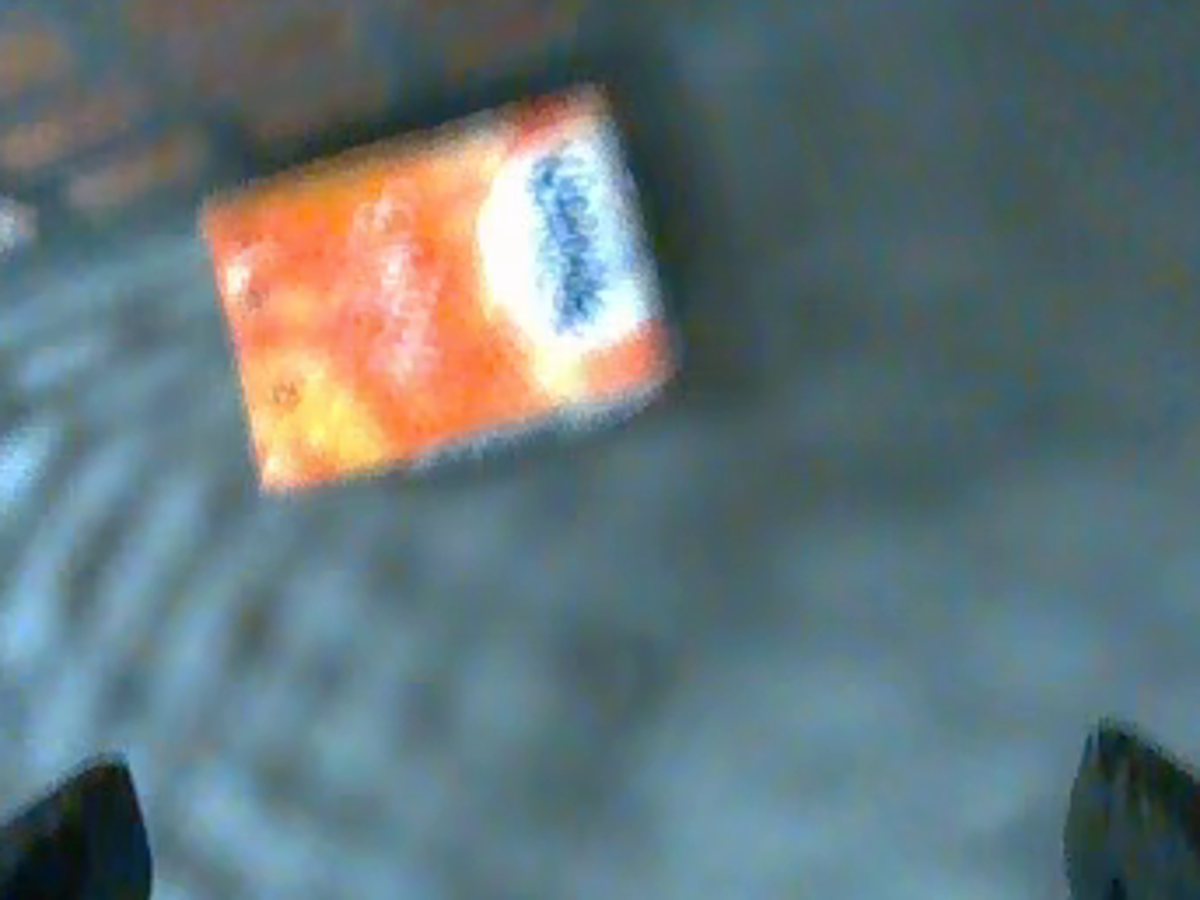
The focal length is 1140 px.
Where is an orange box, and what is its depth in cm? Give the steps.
Position in the image: (432, 271)
Opposite edges: (234, 339), (643, 243)
Apparent size = √((643 − 234)² + (339 − 243)²) = 420 px
Real size ≈ 7.4 cm
Depth = focal length × real size ÷ apparent size = 1140 × 7.4 ÷ 420 = 20.1 cm
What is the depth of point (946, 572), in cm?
21.9
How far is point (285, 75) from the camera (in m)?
0.18
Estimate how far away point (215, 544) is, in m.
0.23
